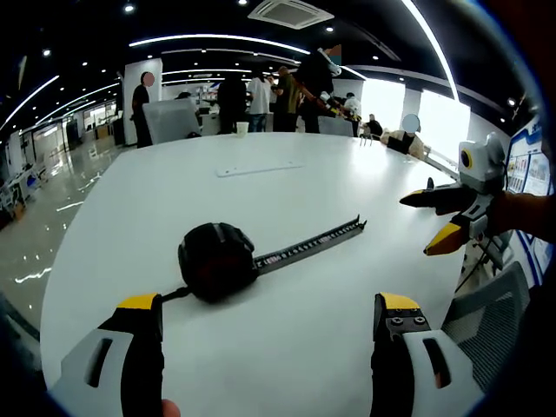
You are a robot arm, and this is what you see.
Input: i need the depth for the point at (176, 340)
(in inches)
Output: About 5.9 in from the camera.
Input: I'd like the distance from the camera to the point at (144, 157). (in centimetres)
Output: Somewhere near 65.3 cm.
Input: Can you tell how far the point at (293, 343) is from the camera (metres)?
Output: Roughly 0.167 m.
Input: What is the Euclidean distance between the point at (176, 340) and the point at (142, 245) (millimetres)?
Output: Close to 186 mm.
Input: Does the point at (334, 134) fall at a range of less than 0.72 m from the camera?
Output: no
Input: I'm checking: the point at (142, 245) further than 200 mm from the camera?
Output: yes
